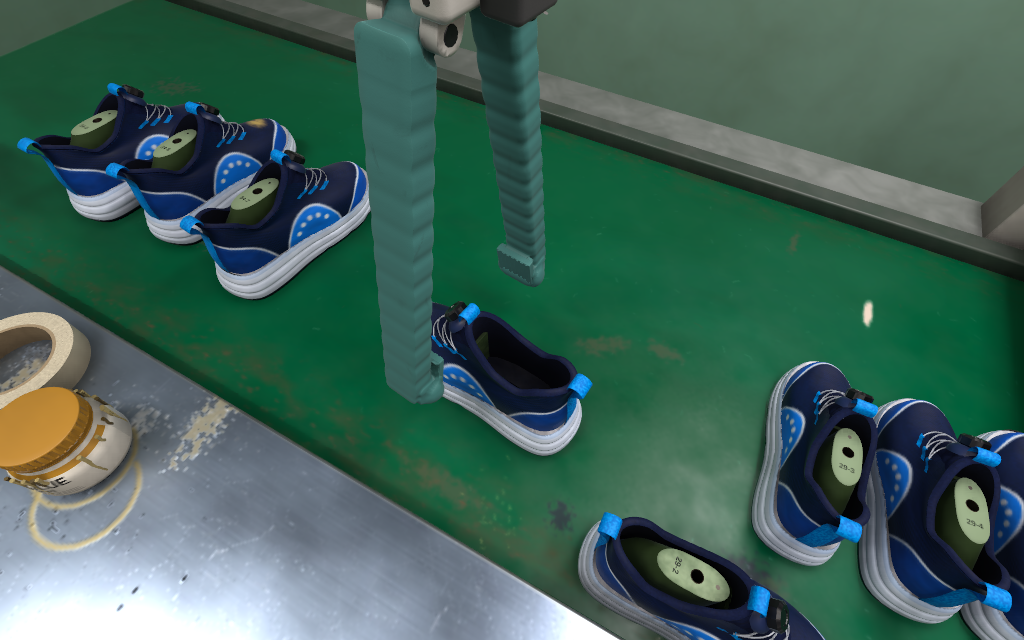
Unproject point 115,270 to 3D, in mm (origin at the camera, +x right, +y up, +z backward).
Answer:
(-500, 62, -606)

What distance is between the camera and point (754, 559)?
1.419ft

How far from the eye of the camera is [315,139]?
30.32 inches

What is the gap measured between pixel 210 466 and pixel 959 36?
1569 millimetres

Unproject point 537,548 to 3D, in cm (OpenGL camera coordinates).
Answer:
(2.3, -20.6, -43.3)

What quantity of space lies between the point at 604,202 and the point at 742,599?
0.519m

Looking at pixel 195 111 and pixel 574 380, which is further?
pixel 195 111

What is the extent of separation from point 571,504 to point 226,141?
2.051 ft

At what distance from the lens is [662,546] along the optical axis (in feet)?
1.191

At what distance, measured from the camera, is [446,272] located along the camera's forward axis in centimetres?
61.7

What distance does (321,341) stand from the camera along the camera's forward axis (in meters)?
0.553

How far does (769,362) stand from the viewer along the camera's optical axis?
0.551m

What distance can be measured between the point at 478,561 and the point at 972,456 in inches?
16.06

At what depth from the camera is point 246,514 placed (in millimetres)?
409

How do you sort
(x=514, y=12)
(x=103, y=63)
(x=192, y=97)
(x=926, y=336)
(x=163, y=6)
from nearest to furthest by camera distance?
(x=514, y=12), (x=926, y=336), (x=192, y=97), (x=103, y=63), (x=163, y=6)

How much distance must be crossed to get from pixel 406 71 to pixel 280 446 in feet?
1.202

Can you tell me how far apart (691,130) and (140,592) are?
884mm

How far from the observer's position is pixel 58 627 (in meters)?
0.360

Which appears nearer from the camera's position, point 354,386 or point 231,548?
point 231,548

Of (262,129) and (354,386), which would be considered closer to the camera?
(354,386)

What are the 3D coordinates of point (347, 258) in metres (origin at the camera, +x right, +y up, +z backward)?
(-0.215, 0.080, -0.627)

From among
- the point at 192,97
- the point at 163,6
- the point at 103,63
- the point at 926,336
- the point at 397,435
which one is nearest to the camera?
the point at 397,435

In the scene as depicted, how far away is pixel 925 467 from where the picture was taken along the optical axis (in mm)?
414
